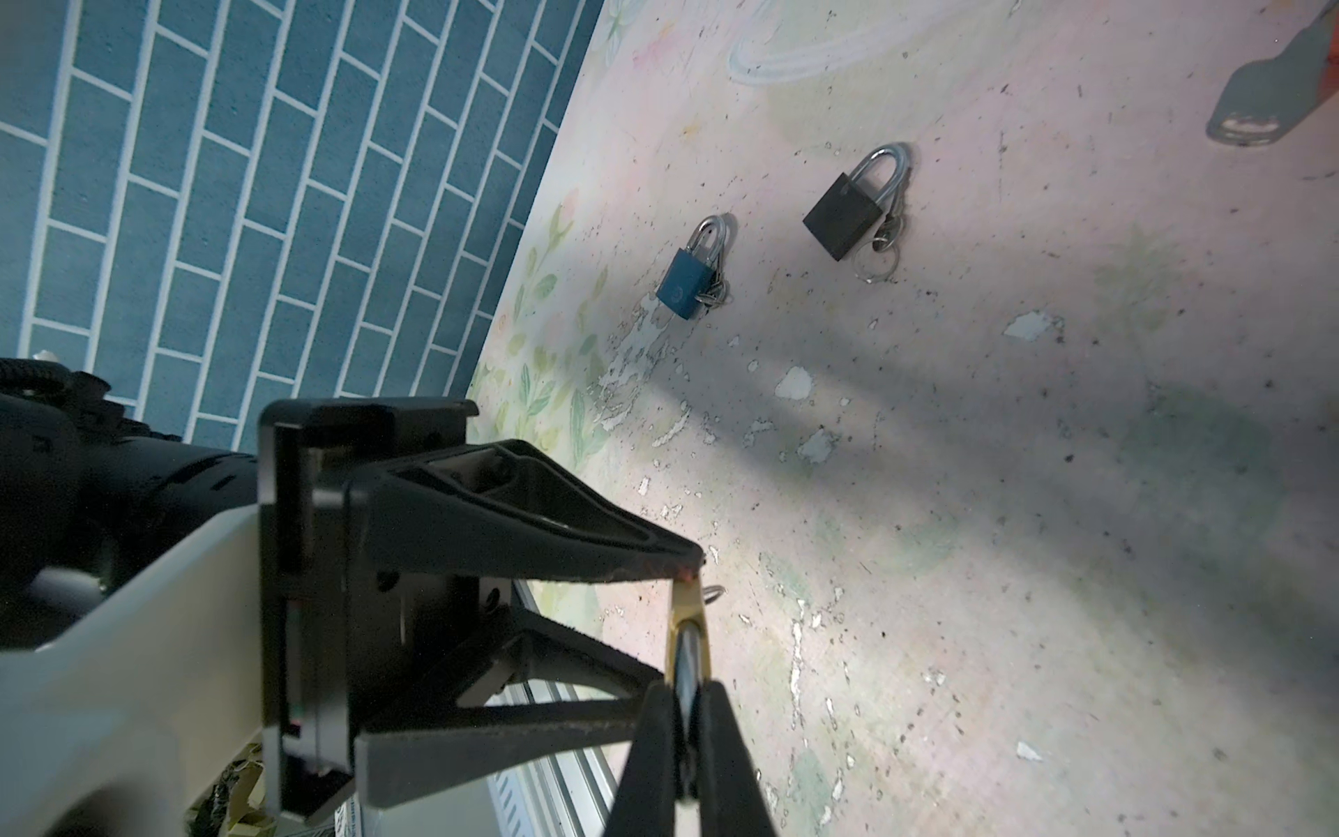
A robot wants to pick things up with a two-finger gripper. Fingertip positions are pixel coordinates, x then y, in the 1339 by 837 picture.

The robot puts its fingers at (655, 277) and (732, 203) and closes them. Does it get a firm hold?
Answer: No

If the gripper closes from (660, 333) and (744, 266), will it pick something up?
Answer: No

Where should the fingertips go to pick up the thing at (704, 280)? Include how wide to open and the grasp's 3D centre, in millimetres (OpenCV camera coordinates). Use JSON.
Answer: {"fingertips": [[658, 308], [739, 241]], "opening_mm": 77, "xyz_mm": [10, -101, 318]}

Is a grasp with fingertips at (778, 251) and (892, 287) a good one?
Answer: No

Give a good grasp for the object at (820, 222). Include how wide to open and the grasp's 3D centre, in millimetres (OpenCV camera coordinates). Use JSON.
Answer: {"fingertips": [[810, 189], [930, 222]], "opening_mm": 77, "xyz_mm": [90, -109, 234]}

